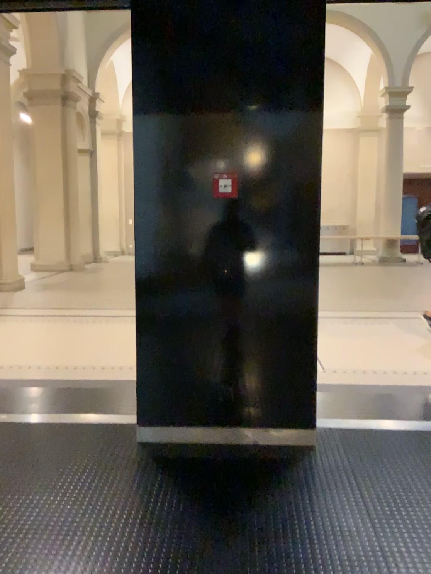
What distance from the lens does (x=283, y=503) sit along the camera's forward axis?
2912mm

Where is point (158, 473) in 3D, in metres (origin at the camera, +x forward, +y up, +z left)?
(3.19, -0.97, 0.29)

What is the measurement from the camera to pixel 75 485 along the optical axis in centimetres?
304

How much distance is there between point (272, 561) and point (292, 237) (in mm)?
1659

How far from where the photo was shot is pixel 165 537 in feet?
8.54

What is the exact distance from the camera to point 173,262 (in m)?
3.42

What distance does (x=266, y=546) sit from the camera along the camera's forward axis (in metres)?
2.55

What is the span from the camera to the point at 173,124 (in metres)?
3.34

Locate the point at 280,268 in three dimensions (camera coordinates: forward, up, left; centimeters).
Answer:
(341, 10, -36)

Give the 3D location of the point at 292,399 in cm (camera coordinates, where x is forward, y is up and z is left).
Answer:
(349, -63, -43)

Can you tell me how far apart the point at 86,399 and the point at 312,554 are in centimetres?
245

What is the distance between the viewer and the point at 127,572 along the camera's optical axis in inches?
92.9

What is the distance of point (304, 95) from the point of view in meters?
3.30

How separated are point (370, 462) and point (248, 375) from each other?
2.59 ft

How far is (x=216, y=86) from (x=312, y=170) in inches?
26.8

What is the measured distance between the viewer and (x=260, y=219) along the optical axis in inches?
133

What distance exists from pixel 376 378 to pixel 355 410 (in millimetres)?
661

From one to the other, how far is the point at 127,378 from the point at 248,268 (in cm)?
172
